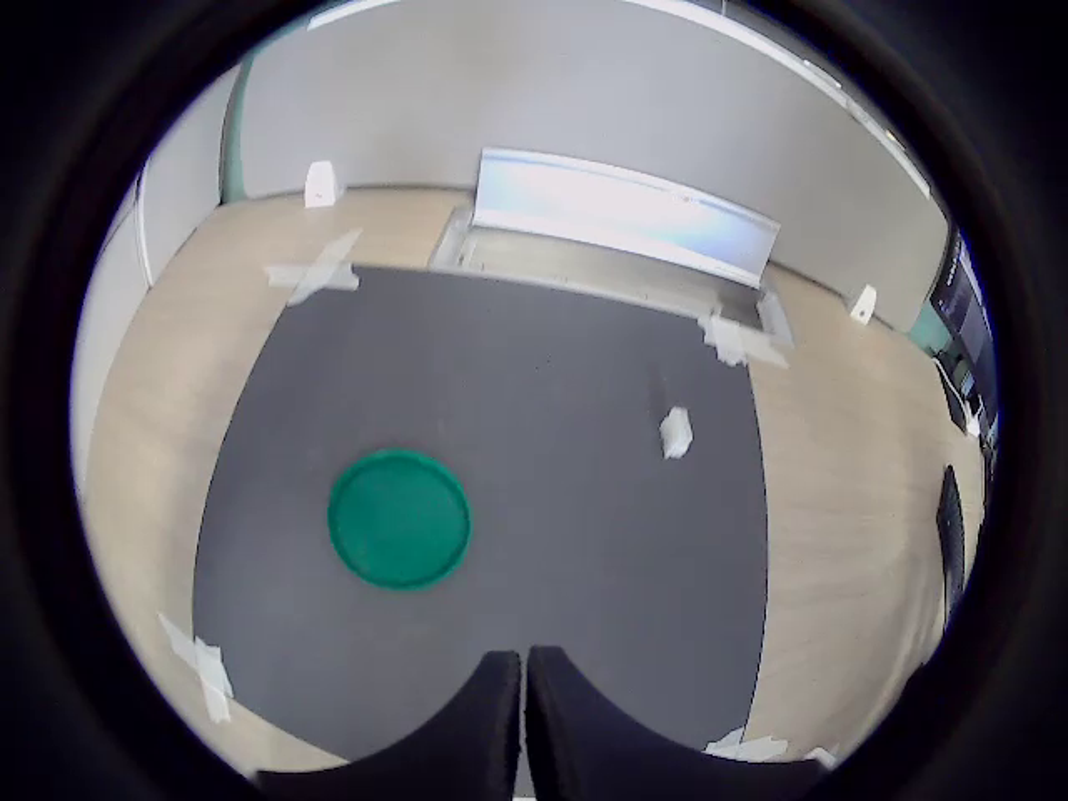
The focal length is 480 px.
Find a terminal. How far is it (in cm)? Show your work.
Position in the image: (675, 433)
Opposite edges: (675, 408), (675, 458)
Size in the image = 458 − 408 = 50 px
Actual size ≈ 3.2 cm
Distance from the camera = focal length × actual size ÷ size in the image = 480 × 3.2 ÷ 50 = 30.7 cm
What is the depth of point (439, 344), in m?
0.328
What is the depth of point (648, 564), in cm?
26.3
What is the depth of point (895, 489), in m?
0.317
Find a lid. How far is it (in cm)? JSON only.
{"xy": [396, 518], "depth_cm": 25.6}
